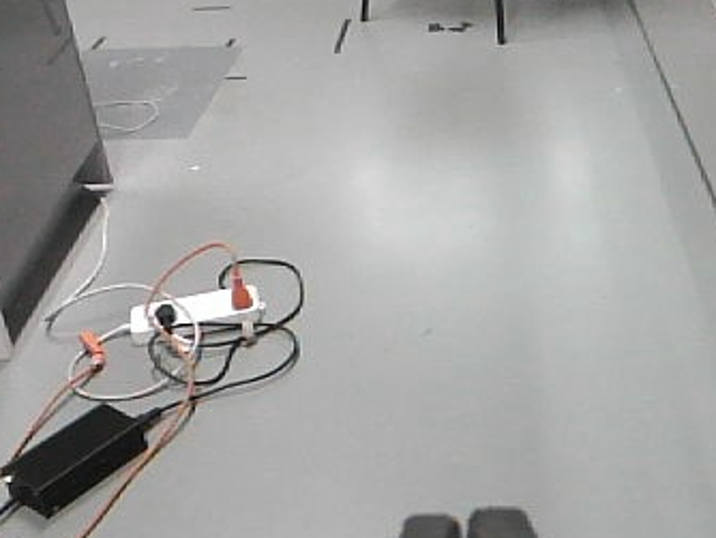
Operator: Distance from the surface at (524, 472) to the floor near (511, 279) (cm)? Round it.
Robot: 51
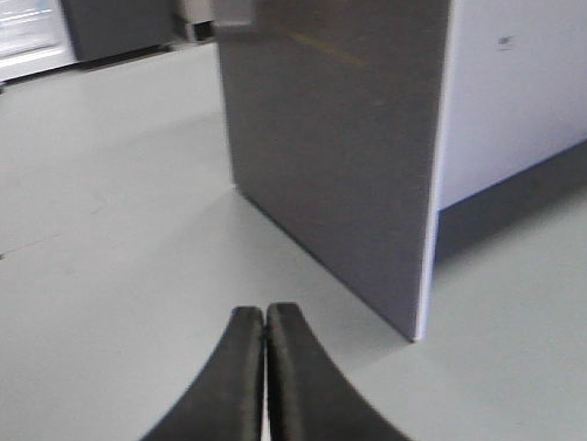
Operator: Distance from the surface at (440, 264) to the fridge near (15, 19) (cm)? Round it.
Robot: 210
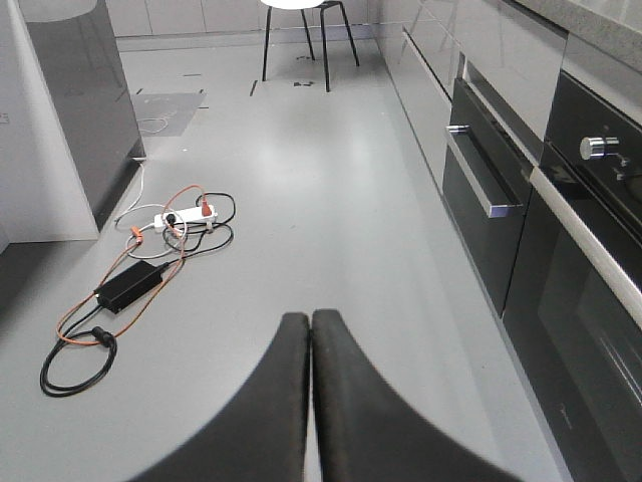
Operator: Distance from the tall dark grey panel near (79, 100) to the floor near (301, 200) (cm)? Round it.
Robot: 84
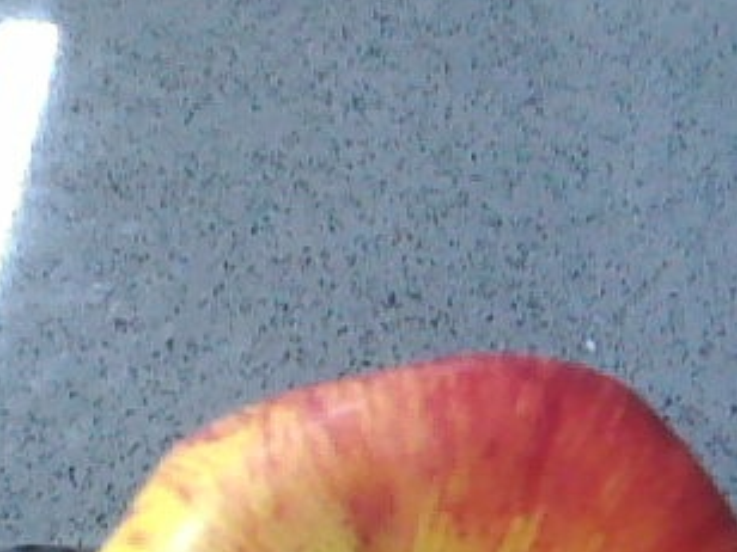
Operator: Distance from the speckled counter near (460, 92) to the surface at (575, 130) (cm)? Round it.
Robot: 5
